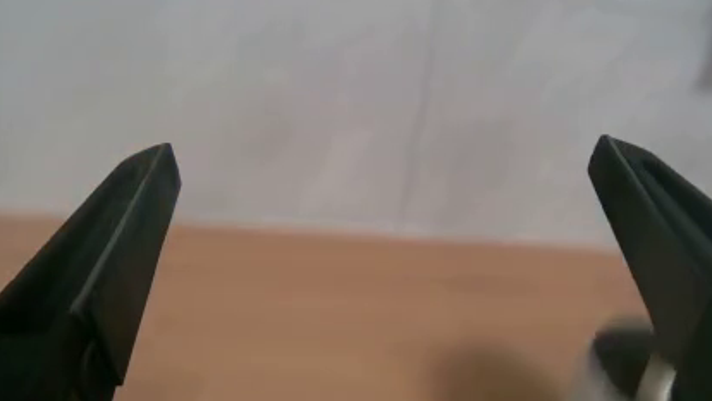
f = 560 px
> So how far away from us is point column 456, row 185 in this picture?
I'd say 91.5 centimetres.
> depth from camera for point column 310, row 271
Point column 310, row 271 sits about 80.1 centimetres away.
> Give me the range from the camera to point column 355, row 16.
76.5 centimetres.
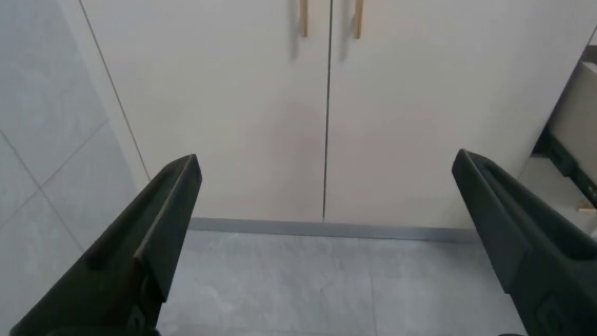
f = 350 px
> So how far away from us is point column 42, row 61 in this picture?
I'd say 52.8 centimetres.
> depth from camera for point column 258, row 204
Point column 258, row 204 sits about 84.9 centimetres away.
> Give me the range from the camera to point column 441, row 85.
61.6 centimetres.
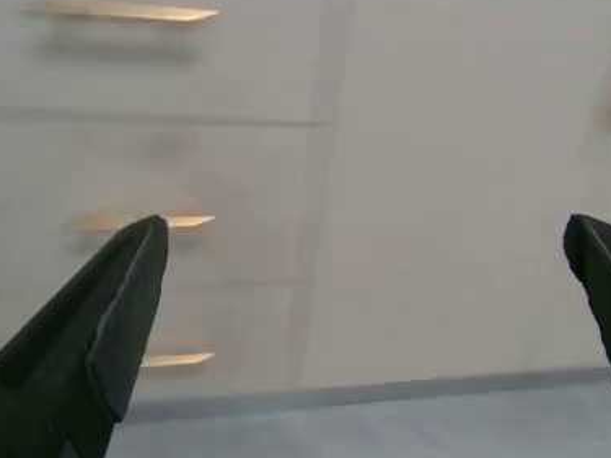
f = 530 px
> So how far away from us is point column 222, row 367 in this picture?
I'd say 83.5 centimetres.
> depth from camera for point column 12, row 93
Point column 12, row 93 sits about 54.6 centimetres away.
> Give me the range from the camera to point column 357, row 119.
63.1 centimetres.
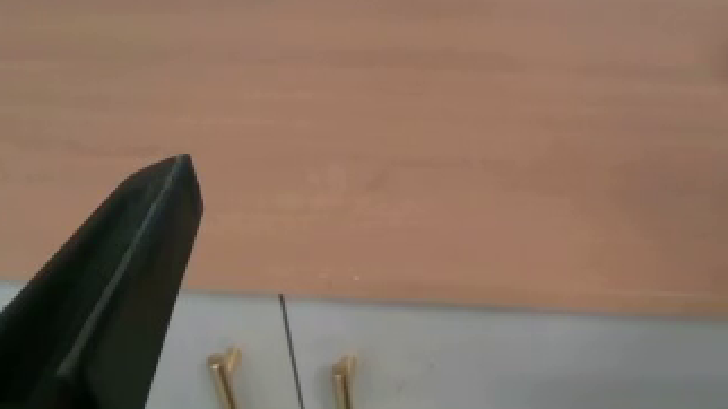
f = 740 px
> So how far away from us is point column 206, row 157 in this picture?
I'd say 52.3 centimetres.
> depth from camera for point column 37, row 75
Point column 37, row 75 sits about 62.4 centimetres away.
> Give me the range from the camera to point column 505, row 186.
48.5 centimetres.
